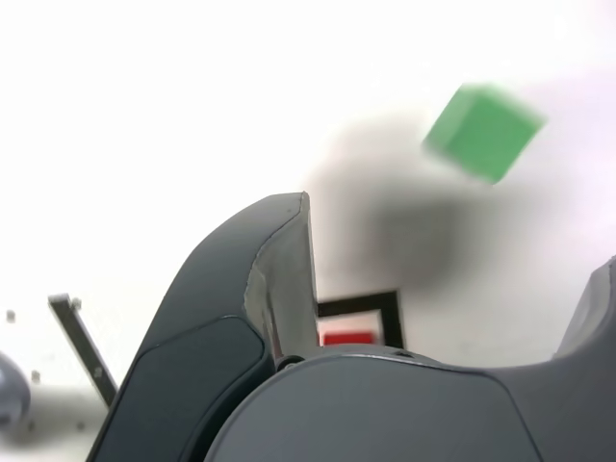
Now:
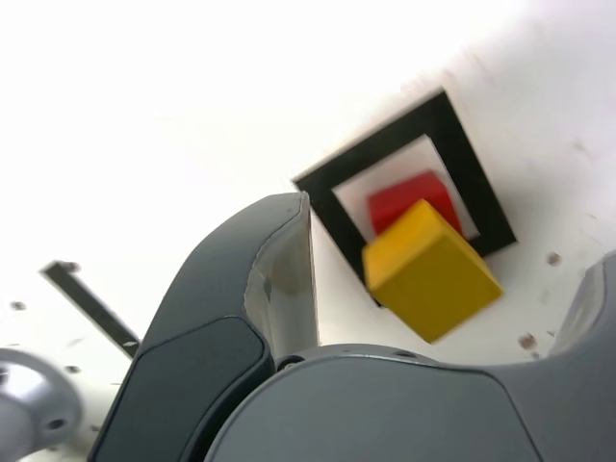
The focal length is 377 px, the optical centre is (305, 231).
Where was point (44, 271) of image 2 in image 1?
[51, 303]
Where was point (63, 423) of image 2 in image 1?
[9, 420]
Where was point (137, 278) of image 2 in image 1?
[128, 331]
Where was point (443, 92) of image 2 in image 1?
[396, 294]
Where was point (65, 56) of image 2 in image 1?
[145, 175]
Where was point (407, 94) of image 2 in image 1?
[373, 287]
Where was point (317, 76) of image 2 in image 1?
[320, 256]
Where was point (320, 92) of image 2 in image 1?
[318, 265]
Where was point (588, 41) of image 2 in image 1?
[487, 298]
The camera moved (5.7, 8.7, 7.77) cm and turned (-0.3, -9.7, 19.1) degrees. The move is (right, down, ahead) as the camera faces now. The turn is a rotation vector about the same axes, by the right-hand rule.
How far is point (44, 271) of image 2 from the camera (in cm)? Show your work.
Match in image 1: (51, 303)
Lens distortion: small
With the camera's turn undone = (51, 303) rotated by (0.3, 9.7, -19.1) degrees = (167, 357)
Parallax in x = 167 - 44 = 123 px
Pixels from centre = 167 - 305 = -138 px
Depth = (focal length · move right - pixels from centre · move ahead) / parallax = (377 · 5.7 - (-138) · 7.77) / 123 = (2148.9 - (-1072.26)) / 123 = 3221.16 / 123 = 26.2 cm
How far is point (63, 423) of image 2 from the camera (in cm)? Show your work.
Match in image 1: (9, 420)
Lens distortion: small
With the camera's turn undone = (9, 420) rotated by (0.3, 9.7, -19.1) degrees = (168, 469)
Parallax in x = 168 - 63 = 105 px
Pixels from centre = 168 - 305 = -137 px
Depth = (focal length · move right - pixels from centre · move ahead) / parallax = (377 · 5.7 - (-137) · 7.77) / 105 = (2148.9 - (-1064.49)) / 105 = 3213.39 / 105 = 30.6 cm
